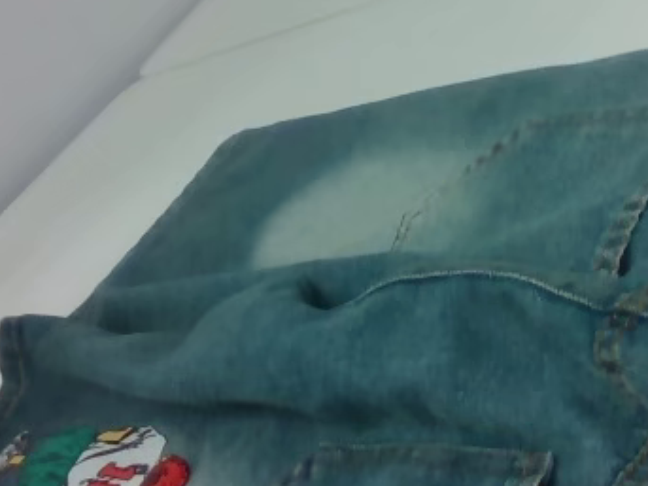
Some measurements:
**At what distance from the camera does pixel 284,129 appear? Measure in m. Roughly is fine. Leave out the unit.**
0.65

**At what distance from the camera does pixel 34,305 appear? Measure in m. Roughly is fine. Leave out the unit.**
0.72

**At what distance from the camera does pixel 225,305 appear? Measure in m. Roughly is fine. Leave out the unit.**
0.45

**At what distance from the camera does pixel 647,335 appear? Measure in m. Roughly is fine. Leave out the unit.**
0.30

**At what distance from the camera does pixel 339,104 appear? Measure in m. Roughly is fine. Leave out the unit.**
0.64

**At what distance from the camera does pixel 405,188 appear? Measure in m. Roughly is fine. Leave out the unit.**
0.51

